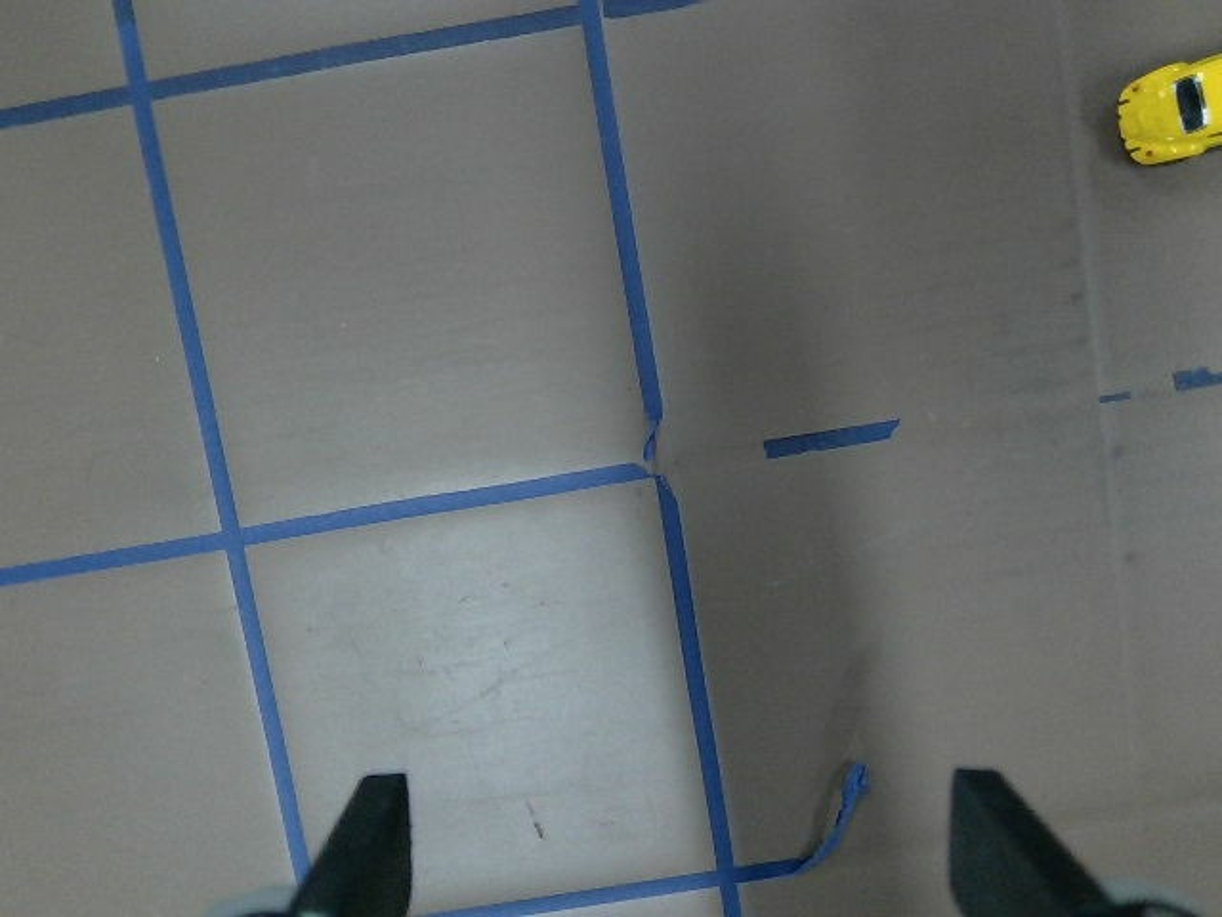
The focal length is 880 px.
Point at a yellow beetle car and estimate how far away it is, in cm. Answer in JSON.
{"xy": [1165, 109], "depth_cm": 43.0}
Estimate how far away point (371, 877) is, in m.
0.123
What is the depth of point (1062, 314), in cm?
47.5
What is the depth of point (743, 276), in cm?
47.4
